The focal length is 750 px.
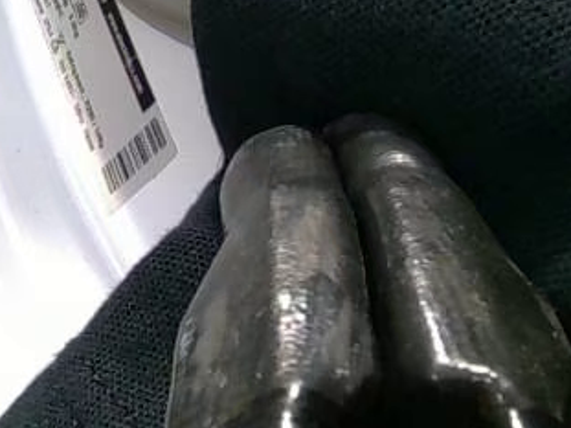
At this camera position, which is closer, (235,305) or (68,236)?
(235,305)

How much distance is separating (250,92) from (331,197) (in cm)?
3.6

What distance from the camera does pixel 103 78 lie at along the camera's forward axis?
15.0 cm

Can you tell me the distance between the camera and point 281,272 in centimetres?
6.2

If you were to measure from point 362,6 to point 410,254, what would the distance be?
0.04 m

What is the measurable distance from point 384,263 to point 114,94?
94 millimetres

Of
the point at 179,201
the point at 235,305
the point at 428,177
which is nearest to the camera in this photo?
the point at 235,305

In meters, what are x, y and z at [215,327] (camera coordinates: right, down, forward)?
(-0.006, 0.009, 0.061)

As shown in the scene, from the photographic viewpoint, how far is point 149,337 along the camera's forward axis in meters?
0.10

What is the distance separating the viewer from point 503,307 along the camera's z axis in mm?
68

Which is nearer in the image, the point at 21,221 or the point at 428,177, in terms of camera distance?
the point at 428,177

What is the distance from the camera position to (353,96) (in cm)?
9.5

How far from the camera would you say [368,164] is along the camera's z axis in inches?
3.42

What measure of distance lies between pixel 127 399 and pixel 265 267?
0.04 metres

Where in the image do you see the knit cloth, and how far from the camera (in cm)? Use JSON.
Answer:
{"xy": [505, 39], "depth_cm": 7.9}

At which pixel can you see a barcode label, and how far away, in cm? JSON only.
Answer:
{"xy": [92, 39], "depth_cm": 15.1}

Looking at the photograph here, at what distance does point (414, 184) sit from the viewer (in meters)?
0.08

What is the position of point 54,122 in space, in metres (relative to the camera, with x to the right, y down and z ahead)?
(-0.052, -0.020, 0.158)

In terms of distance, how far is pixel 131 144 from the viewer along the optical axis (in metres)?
0.14
